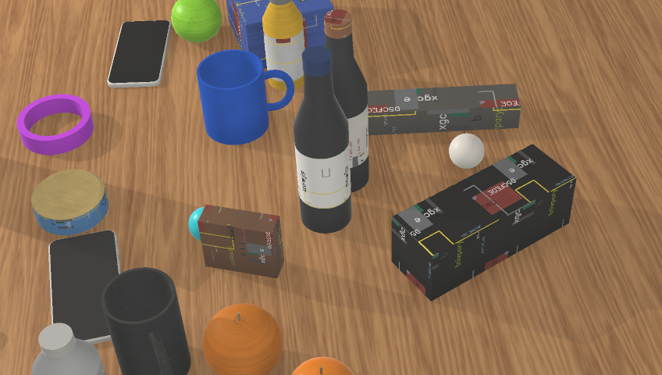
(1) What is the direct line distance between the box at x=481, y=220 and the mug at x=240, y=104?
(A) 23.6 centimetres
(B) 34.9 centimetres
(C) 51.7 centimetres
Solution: B
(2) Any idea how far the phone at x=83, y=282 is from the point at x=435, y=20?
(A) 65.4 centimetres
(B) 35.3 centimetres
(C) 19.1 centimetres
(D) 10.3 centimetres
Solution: A
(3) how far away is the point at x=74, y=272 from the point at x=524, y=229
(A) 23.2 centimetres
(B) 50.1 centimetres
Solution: B
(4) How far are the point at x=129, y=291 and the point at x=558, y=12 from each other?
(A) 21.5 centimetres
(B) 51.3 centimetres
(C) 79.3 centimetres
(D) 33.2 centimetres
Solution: C
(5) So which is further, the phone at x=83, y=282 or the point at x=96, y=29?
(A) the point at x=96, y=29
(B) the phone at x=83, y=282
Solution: A
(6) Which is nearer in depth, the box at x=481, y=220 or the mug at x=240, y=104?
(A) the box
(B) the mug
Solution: A
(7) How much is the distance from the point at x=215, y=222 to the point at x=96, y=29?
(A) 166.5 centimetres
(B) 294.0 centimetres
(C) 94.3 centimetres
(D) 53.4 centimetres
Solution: D
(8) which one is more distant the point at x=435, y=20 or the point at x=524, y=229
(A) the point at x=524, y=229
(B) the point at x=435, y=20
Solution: B
